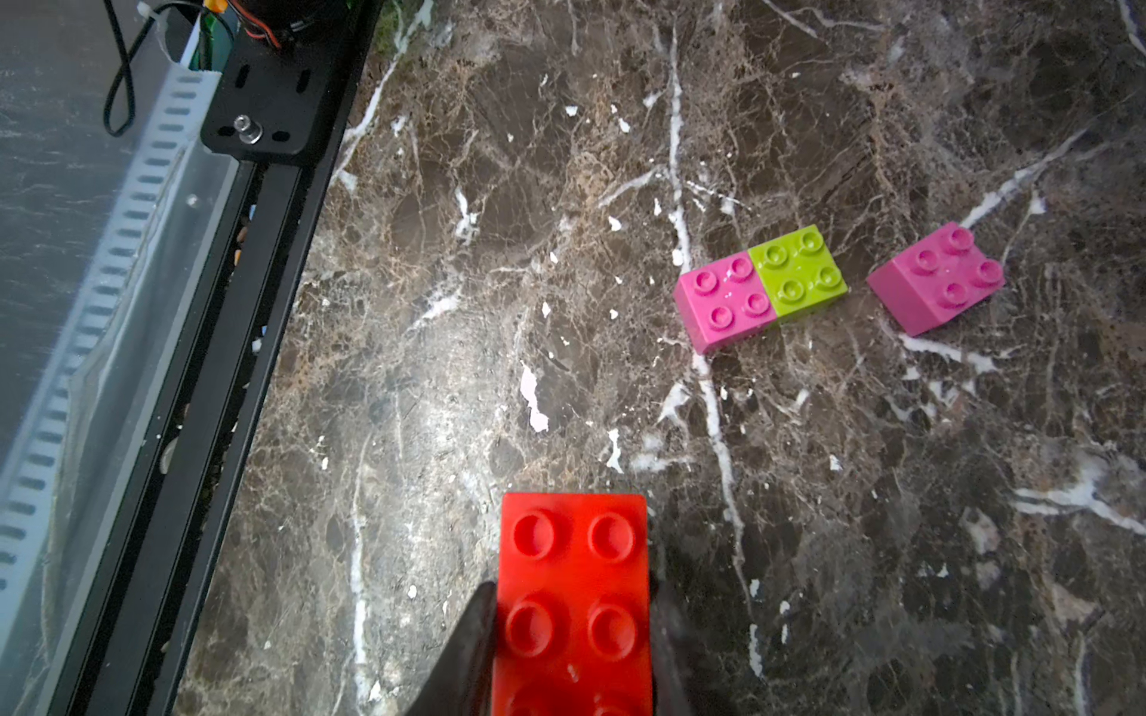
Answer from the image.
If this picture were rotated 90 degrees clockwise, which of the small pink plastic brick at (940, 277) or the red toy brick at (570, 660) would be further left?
the red toy brick
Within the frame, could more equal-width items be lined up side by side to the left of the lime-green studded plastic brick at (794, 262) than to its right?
yes
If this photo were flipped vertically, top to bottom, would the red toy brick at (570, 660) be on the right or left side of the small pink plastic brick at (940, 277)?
left
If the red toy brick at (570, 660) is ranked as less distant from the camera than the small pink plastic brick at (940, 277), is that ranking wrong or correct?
correct
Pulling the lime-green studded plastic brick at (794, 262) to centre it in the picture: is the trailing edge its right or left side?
right
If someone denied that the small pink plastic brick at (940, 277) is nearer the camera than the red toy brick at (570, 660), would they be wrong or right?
right
